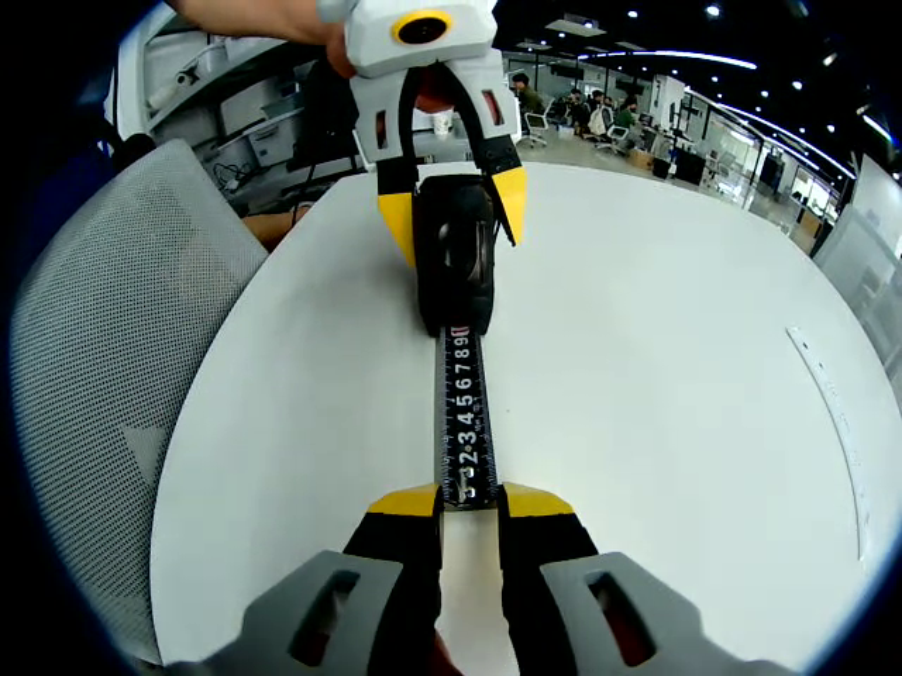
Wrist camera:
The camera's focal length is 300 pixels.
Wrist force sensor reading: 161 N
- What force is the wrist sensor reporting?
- 161 N
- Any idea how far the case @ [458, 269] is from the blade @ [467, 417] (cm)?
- Roughly 7.7 cm in a straight line.
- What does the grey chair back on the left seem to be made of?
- It seems to be made of a woven mesh fabric.
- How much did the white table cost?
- The photo doesn't show what the table cost, so I can't tell.
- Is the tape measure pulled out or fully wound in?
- It is partly pulled out, with a stretch of the tape showing.
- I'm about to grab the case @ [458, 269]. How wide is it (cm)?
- About 4.4 cm.
